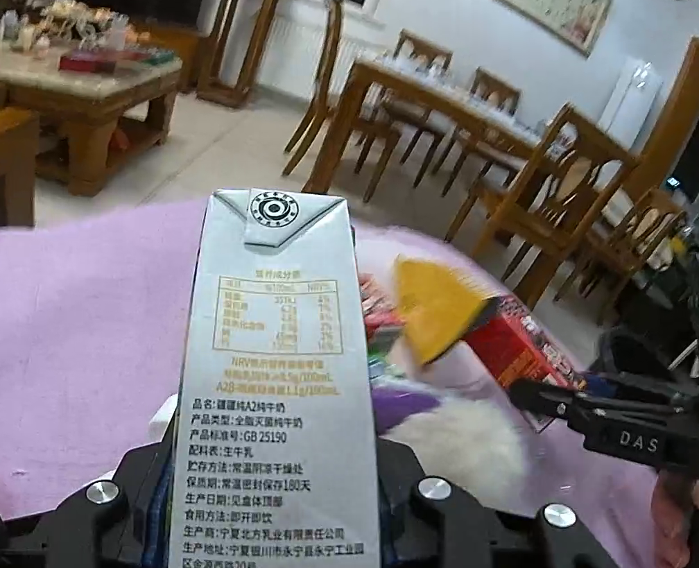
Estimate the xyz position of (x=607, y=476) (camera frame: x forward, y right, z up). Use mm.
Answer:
(284, 223, -151)

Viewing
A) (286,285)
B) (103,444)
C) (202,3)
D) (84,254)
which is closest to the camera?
(286,285)

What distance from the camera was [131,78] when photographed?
1478 millimetres

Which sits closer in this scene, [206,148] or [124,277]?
[124,277]

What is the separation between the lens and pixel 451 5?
2939mm

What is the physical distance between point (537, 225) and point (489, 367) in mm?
1794

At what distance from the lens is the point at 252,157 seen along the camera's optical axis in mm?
2366

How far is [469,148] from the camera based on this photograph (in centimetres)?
301.5

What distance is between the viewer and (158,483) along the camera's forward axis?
7.6 cm

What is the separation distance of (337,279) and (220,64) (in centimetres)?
350.2

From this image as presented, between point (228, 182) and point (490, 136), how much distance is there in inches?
50.91

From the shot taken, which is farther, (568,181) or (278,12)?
(278,12)

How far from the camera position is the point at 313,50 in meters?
3.185

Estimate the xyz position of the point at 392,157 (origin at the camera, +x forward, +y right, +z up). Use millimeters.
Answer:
(3389, 369, 1020)

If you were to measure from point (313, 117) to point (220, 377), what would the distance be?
7.696ft

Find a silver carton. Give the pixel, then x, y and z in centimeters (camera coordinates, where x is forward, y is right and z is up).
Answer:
(279, 453), at (8.0, -1.3, -3.4)

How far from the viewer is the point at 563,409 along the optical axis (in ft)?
0.790

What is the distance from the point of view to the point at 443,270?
12.78 inches
